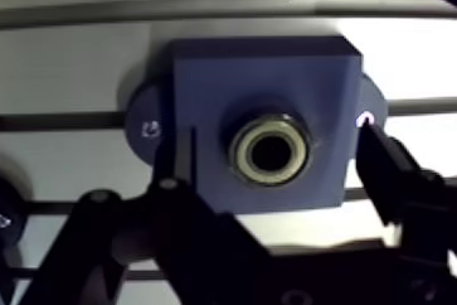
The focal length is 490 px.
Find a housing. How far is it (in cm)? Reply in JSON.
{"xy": [205, 90], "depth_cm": 18.6}
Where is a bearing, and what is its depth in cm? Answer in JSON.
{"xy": [266, 149], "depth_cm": 19.6}
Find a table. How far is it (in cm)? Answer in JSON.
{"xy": [42, 39], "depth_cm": 20.0}
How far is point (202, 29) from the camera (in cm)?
20.1
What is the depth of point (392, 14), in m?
0.20
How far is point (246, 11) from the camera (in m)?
0.20
